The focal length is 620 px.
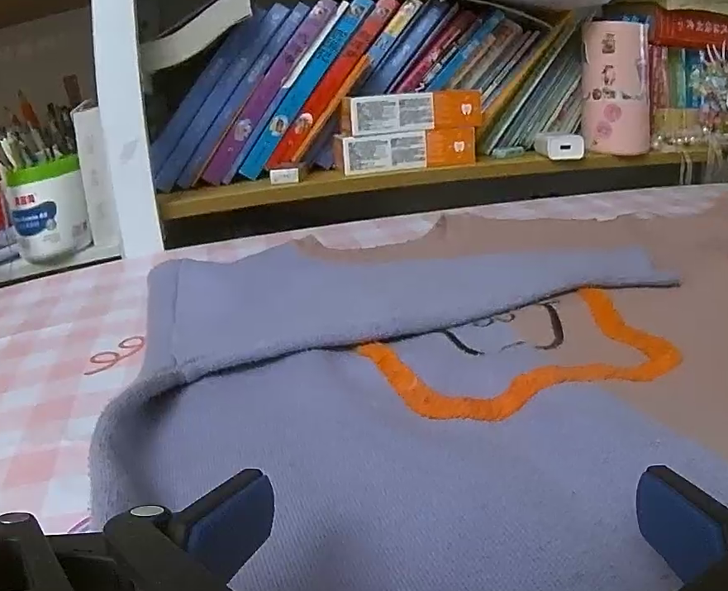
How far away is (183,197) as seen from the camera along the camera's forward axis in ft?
2.042

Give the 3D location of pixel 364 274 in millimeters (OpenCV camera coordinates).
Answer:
(0, -14, 395)

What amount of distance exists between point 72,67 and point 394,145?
0.435 meters

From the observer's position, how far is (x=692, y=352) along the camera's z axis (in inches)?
10.73

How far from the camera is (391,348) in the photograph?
1.008 ft

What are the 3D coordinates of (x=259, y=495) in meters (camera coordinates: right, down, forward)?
(-0.023, 0.042, 0.127)

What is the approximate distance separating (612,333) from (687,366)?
49 mm

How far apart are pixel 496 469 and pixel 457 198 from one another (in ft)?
1.693

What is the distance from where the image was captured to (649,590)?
144 mm

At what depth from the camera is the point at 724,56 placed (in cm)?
75.4

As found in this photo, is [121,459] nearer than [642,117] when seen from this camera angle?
Yes

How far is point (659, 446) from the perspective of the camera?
20.1 centimetres

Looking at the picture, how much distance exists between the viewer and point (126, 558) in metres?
0.078

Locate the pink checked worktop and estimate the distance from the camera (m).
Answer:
(3, 408), 0.305 m

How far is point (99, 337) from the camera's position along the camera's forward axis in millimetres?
389

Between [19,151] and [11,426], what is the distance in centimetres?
49.1

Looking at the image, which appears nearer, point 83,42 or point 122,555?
point 122,555

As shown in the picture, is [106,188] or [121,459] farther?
[106,188]
